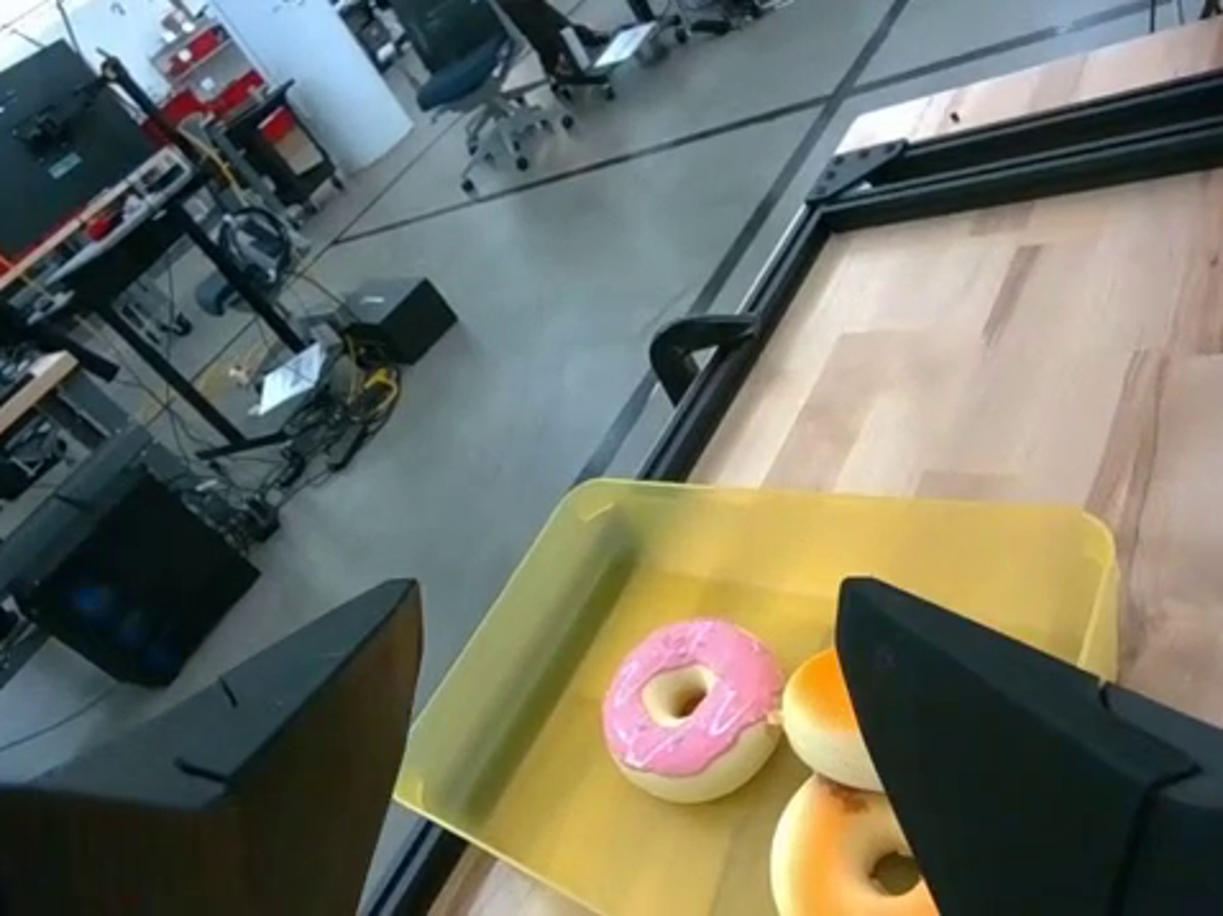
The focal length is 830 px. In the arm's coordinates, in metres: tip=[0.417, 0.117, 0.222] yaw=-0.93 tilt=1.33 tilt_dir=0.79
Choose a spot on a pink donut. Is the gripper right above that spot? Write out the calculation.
Pink donut: pixel (694, 694)
Going straight down, the gripper lands: below the picture
Offset right in the picture ~ -0.072 m
Offset up in the picture ~ 0.161 m
Picture right, in the arm's axes = (cos(yaw), sin(yaw)) = (cos(-0.93), sin(-0.93)) = (0.598, -0.802)
Picture up, in the arm's axes = (-sin(yaw), cos(yaw)) = (0.802, 0.598)
Move = offset right * picture right + offset up * picture up = -0.072 * (0.598, -0.802) + 0.161 * (0.802, 0.598) = (0.086, 0.154) m
Target = tip + move = (0.417, 0.117) + (0.086, 0.154) = (0.503, 0.271) m
Length of the move = sqrt(0.086**2 + 0.154**2) = 0.176 m
Lined up (within 0.02 m)? 0.176 >= 0.02, so no
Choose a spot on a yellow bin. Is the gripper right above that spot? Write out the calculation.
Yellow bin: pixel (656, 556)
Going straight down, the gripper lands: below the picture
Offset right in the picture ~ -0.082 m
Offset up in the picture ~ 0.258 m
Picture right, in the arm's axes = (cos(yaw), sin(yaw)) = (cos(-0.93), sin(-0.93)) = (0.598, -0.802)
Picture up, in the arm's axes = (-sin(yaw), cos(yaw)) = (0.802, 0.598)
Move = offset right * picture right + offset up * picture up = -0.082 * (0.598, -0.802) + 0.258 * (0.802, 0.598) = (0.158, 0.220) m
Target = tip + move = (0.417, 0.117) + (0.158, 0.220) = (0.575, 0.337) m
Length of the move = sqrt(0.158**2 + 0.220**2) = 0.271 m
Lined up (within 0.02 m)? 0.271 >= 0.02, so no
